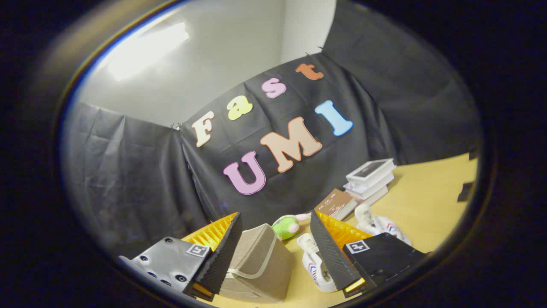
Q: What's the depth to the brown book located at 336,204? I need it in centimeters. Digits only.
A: 55.5
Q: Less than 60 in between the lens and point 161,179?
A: yes
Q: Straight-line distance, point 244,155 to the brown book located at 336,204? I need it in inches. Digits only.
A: 30.6
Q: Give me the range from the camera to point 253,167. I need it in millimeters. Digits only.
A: 1039
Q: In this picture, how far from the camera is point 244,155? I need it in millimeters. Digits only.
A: 1065
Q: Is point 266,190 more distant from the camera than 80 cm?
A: yes
